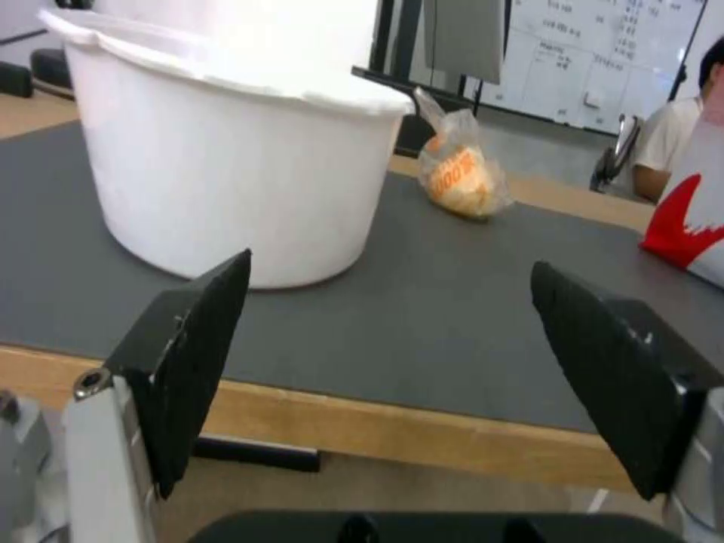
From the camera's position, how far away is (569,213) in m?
0.601

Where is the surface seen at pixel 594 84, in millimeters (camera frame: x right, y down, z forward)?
(1746, -1057, 2719)

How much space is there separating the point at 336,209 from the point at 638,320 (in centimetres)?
16.7

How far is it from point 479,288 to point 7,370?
11.76 inches

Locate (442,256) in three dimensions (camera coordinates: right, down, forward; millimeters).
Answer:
(75, -11, 340)

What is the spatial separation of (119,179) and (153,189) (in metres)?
0.026

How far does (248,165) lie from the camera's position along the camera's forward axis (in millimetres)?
189

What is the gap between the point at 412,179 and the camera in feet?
1.728

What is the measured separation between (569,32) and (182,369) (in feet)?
10.510

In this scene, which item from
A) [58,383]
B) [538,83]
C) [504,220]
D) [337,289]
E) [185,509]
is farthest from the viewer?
[538,83]

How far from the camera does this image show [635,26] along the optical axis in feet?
8.483

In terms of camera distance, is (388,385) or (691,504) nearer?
(691,504)

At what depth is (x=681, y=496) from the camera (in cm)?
7.3

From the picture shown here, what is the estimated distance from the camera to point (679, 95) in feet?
8.965

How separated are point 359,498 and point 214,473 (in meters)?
0.426

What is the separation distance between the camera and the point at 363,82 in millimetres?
327

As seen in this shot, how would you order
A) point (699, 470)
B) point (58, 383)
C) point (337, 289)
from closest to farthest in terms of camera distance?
point (699, 470), point (58, 383), point (337, 289)

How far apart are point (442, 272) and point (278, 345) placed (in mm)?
163

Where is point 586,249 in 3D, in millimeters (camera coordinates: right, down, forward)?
(278, -22, 451)

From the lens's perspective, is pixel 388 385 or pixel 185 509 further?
pixel 185 509

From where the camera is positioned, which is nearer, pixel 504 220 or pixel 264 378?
pixel 264 378

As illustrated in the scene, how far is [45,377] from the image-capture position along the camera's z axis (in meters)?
0.173

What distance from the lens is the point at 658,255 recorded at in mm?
499
